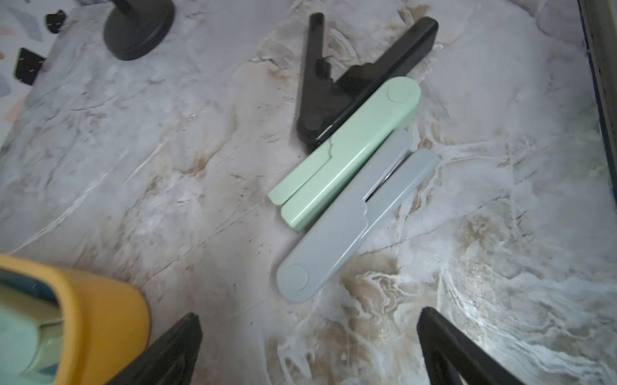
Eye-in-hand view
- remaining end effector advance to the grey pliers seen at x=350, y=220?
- 7.2 centimeters
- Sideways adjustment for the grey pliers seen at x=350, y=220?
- Right 3.3 centimeters
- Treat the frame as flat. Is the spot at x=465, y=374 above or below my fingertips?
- Below
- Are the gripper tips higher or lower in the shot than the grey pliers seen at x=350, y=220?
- Lower
